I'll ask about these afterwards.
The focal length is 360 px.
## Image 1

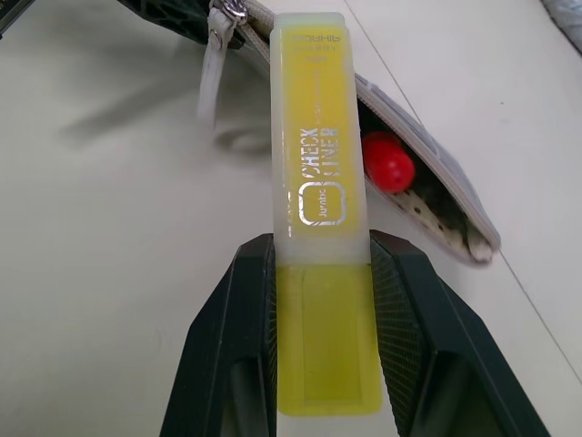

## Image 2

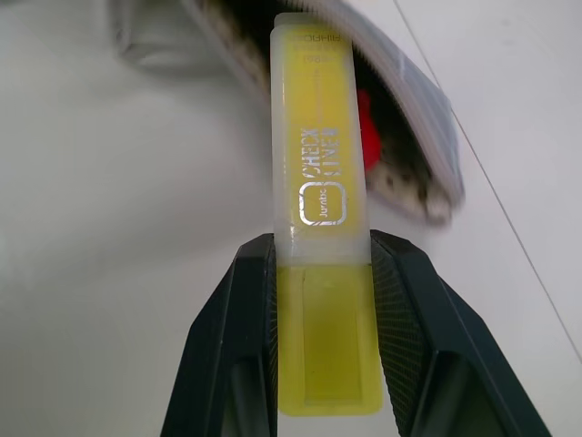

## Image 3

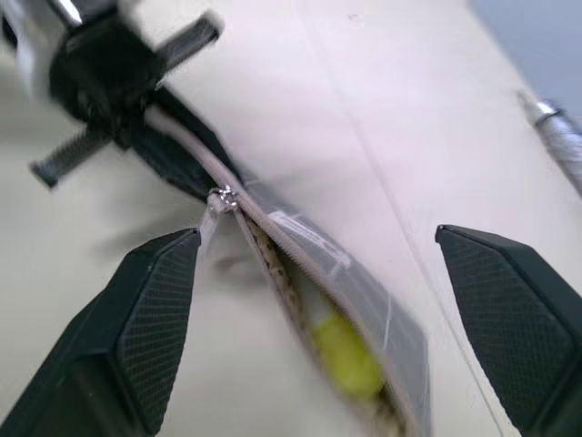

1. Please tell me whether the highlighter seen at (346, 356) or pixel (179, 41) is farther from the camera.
the highlighter seen at (346, 356)
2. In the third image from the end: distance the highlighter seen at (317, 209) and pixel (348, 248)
around 1.2 cm
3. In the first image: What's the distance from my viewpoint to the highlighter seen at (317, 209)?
around 9.3 cm
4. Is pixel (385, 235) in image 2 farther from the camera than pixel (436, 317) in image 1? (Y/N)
Y
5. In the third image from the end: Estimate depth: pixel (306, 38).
around 11.0 cm
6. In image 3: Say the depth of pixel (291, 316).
around 21.1 cm
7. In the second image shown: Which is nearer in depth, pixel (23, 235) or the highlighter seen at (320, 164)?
the highlighter seen at (320, 164)
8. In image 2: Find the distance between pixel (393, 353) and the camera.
around 7.2 cm
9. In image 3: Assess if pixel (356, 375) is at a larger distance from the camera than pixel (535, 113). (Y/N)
N
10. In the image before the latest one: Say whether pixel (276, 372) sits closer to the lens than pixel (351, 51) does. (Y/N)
Y
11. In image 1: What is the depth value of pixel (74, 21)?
around 19.6 cm
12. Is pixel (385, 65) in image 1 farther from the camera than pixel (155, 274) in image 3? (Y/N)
Y
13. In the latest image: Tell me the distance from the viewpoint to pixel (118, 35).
around 14.6 cm
